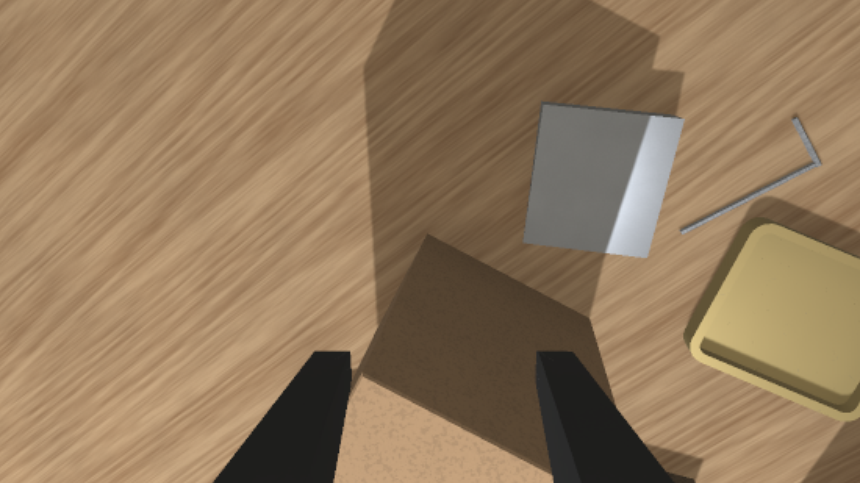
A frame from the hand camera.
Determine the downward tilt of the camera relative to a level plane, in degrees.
72 degrees

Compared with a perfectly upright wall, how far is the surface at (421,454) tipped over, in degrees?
90 degrees

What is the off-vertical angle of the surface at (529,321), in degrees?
0 degrees

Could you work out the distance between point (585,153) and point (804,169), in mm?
110 millimeters

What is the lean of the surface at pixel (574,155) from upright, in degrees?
74 degrees

